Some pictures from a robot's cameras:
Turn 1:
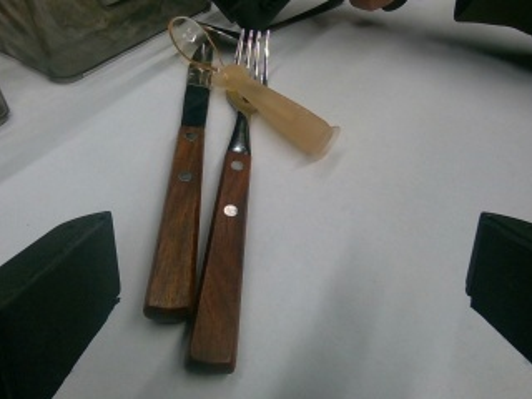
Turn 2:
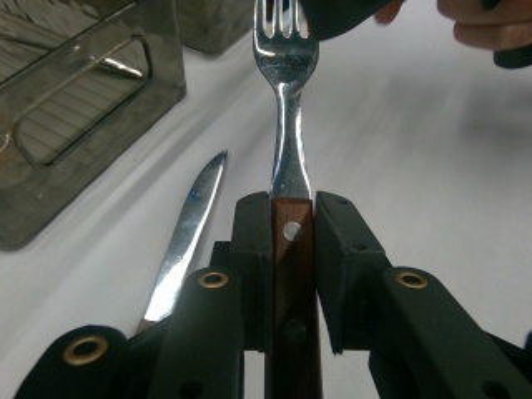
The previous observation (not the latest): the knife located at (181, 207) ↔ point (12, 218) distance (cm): 7
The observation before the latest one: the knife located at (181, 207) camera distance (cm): 15
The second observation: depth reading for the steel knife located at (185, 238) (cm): 19
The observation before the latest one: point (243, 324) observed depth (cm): 13
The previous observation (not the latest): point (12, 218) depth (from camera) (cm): 14
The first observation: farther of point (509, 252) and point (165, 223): point (165, 223)
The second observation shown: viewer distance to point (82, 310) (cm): 16
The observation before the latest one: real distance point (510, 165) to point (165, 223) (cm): 21
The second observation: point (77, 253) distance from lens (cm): 18
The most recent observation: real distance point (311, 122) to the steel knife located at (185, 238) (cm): 12
